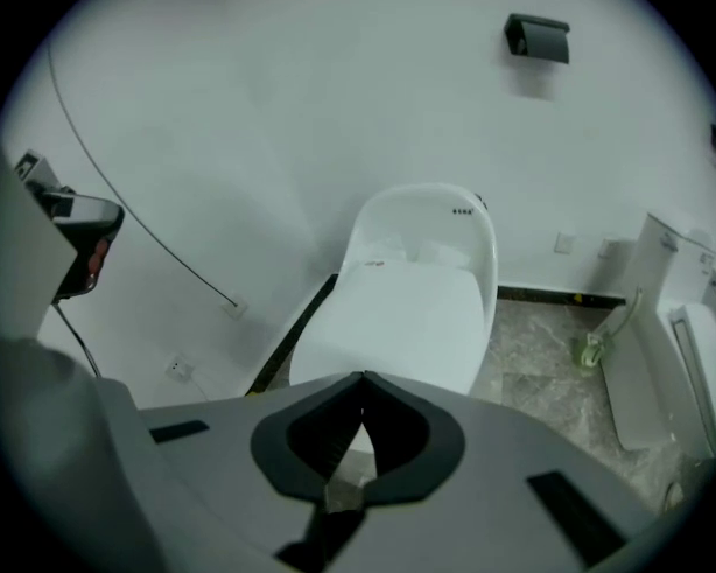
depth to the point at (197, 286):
0.528 meters.
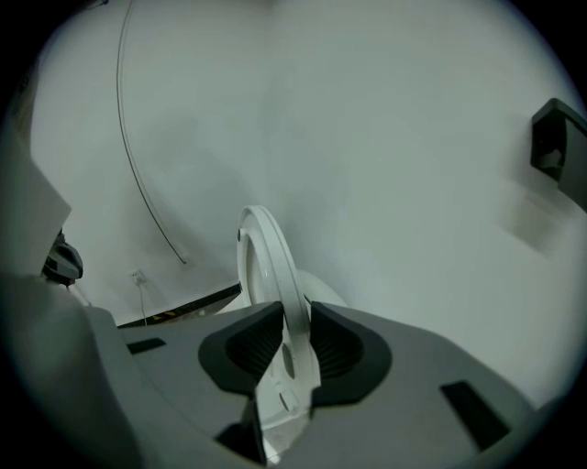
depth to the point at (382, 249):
0.364 meters.
